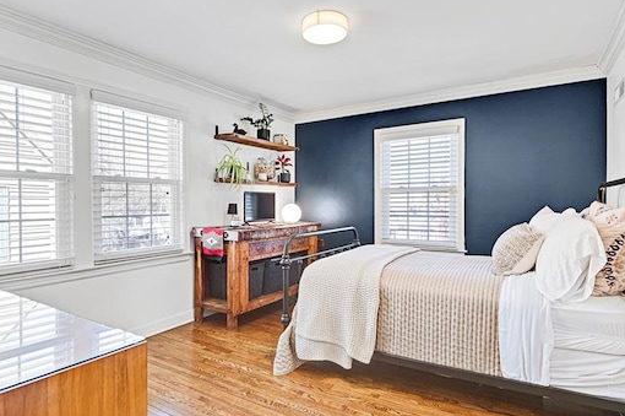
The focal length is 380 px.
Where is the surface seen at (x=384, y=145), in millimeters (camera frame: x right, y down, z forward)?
(874, -772, 4705)

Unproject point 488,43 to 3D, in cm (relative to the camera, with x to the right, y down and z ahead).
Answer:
(136, -128, 300)

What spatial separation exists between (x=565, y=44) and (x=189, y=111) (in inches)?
130

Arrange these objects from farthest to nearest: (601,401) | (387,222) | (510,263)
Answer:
(387,222) → (510,263) → (601,401)

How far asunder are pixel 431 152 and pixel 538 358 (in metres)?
2.75

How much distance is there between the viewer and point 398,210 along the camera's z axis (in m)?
4.63

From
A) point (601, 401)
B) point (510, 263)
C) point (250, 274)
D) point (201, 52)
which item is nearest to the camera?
point (601, 401)

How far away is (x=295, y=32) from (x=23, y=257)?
2.47m

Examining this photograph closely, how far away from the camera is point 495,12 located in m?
2.51

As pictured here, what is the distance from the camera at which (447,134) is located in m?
4.29

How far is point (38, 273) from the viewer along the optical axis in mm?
2565

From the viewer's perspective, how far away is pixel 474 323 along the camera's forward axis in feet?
7.26

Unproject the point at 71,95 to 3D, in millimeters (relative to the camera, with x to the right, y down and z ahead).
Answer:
(-1820, -852, 2762)

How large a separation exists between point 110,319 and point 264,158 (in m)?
2.56

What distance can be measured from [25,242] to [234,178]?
2.07m

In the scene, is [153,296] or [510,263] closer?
[510,263]

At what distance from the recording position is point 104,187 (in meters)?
3.04

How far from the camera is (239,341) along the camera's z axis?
10.7 feet

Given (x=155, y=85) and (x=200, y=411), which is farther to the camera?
(x=155, y=85)

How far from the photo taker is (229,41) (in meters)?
2.84

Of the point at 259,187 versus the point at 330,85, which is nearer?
the point at 330,85

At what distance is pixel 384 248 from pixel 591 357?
1655 millimetres

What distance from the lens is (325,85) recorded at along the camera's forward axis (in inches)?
158
